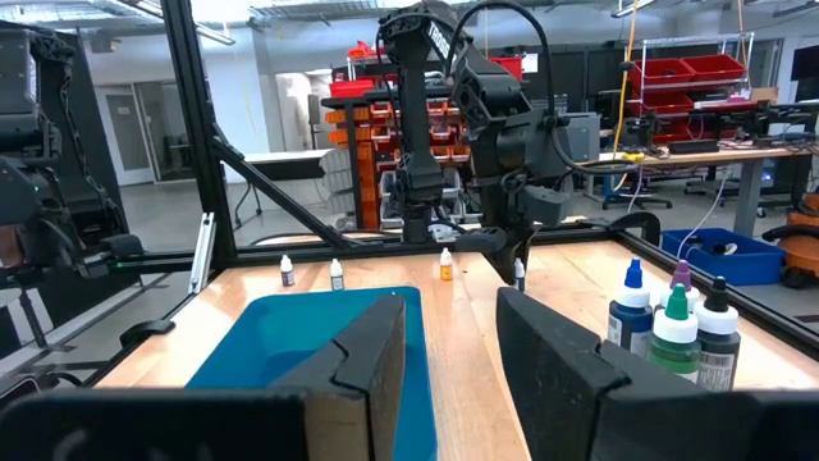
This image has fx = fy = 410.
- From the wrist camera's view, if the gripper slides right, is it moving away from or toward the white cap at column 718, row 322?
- Toward
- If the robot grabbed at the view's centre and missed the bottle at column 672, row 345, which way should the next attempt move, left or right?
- Right
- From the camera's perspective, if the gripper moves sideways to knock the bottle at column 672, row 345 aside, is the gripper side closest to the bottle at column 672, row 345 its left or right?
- Right
